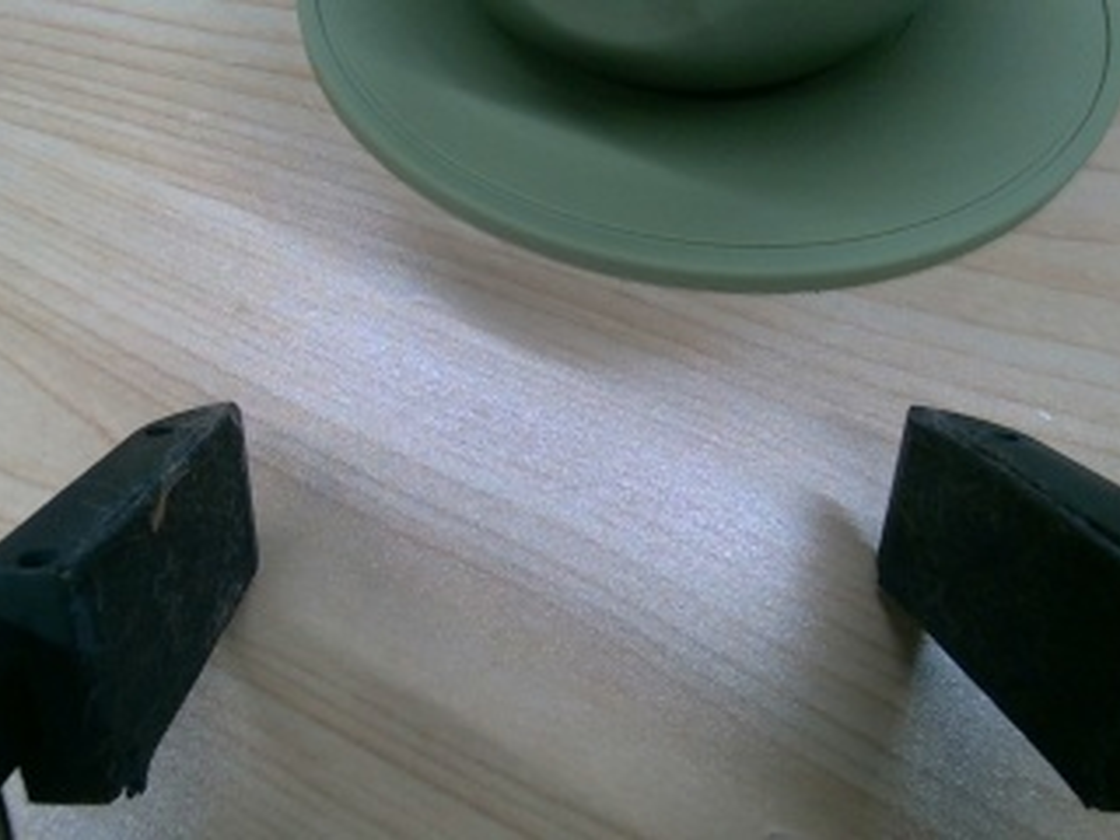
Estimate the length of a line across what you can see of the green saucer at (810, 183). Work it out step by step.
Real size ≈ 12.4 cm
Opposite edges: (365, 145), (1093, 145)
Size in the image = 1093 − 365 = 728 px
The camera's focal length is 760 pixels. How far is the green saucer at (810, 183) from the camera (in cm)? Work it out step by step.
Distance from the camera = focal length × real size / size in the image = 760 × 12.4 / 728 = 12.9 cm
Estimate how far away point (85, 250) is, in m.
0.124
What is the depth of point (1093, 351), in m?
0.115
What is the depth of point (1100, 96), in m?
0.134
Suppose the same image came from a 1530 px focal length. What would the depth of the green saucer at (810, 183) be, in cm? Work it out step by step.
Distance from the camera = focal length × real size / size in the image = 1530 × 12.4 / 728 = 26.1 cm
